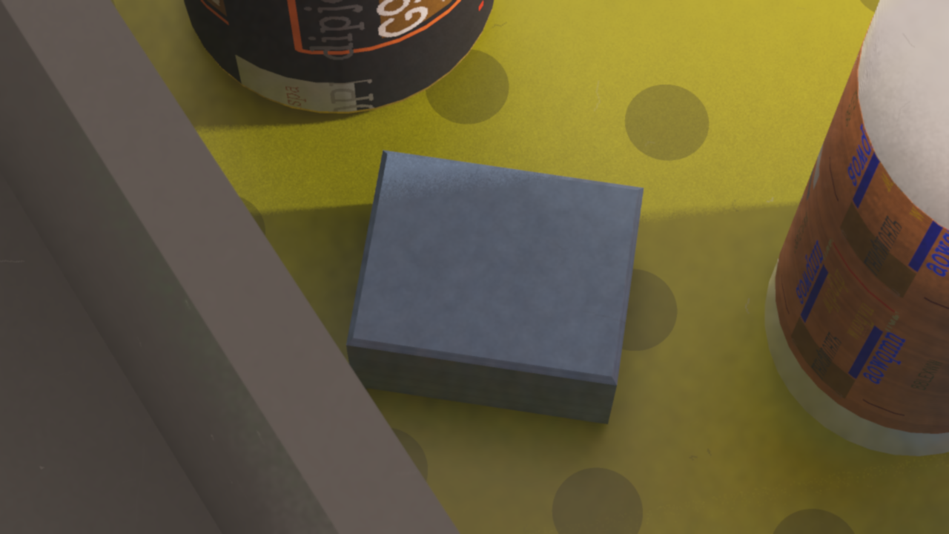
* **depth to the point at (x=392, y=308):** 37.7 centimeters
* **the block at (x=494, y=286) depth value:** 37.9 centimeters
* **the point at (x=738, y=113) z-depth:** 42.2 centimeters
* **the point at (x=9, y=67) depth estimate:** 21.9 centimeters
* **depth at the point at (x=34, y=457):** 39.1 centimeters
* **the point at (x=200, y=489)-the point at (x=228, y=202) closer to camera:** the point at (x=228, y=202)
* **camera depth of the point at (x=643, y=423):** 39.7 centimeters
